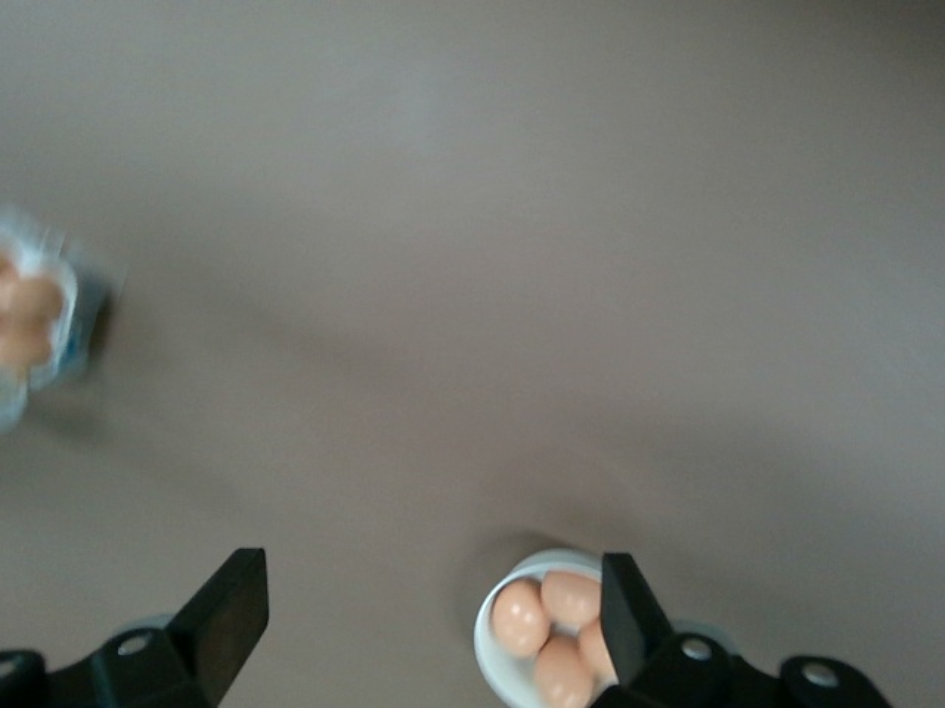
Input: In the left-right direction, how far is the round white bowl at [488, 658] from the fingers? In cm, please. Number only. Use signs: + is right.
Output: +2.1
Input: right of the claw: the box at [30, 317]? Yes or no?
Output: No
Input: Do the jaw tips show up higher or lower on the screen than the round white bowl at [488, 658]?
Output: Higher
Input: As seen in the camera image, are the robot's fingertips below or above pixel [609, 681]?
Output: Above
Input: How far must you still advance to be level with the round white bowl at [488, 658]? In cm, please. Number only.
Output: 21.6
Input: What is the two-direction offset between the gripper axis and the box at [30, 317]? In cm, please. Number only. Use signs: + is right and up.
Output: -32.1, +5.8
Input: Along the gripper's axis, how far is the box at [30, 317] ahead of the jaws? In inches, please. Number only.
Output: 10.7
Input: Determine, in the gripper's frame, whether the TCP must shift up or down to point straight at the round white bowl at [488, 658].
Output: down
